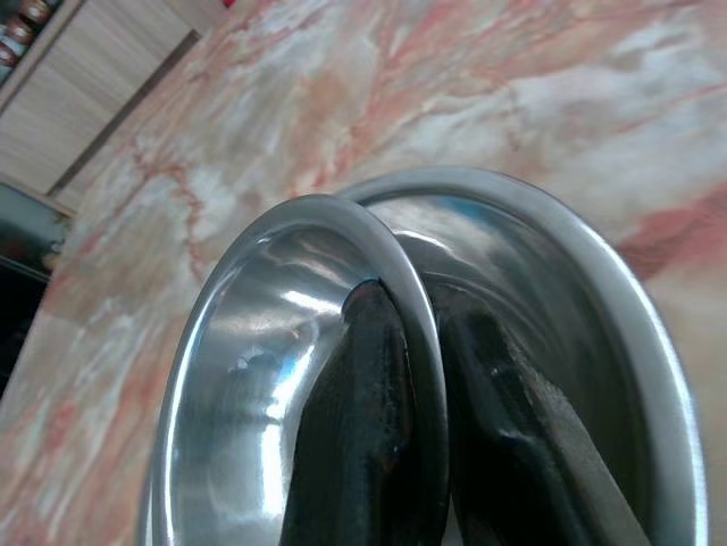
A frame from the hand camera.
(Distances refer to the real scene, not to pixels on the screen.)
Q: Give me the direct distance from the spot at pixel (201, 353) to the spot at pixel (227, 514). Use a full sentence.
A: The real-world distance between the spot at pixel (201, 353) and the spot at pixel (227, 514) is approximately 5.0 centimeters.
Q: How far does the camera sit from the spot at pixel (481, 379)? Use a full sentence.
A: The distance between the lens and the spot at pixel (481, 379) is 6.3 centimeters.
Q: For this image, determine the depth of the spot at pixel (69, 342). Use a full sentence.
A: The distance from the camera to the spot at pixel (69, 342) is 42.1 centimeters.
